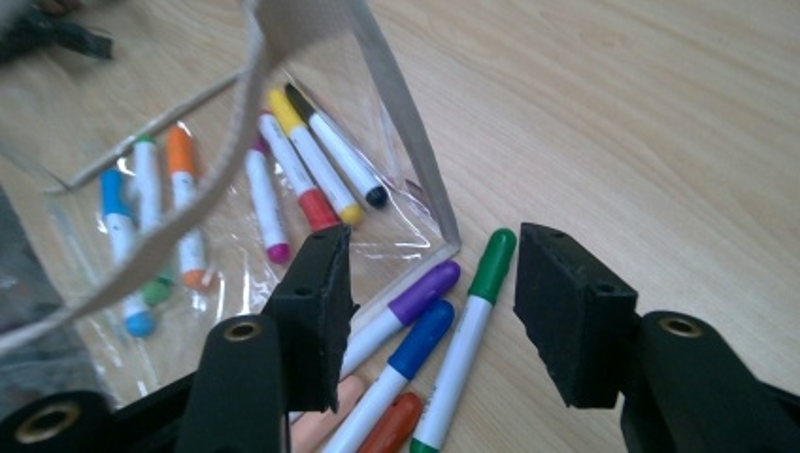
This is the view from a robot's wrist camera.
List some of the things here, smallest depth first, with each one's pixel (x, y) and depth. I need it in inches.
green marker: [429, 436]; 8.0 in
orange marker: [399, 421]; 8.2 in
orange marker: [312, 429]; 8.3 in
blue marker: [436, 319]; 9.0 in
purple marker: [440, 280]; 9.3 in
red marker: [319, 216]; 10.4 in
yellow marker: [325, 176]; 10.8 in
magenta marker: [263, 193]; 10.9 in
black marker: [346, 157]; 11.0 in
blue marker: [117, 218]; 11.2 in
green marker: [148, 185]; 11.6 in
orange marker: [180, 153]; 11.9 in
clear plastic pouch: [197, 78]; 14.1 in

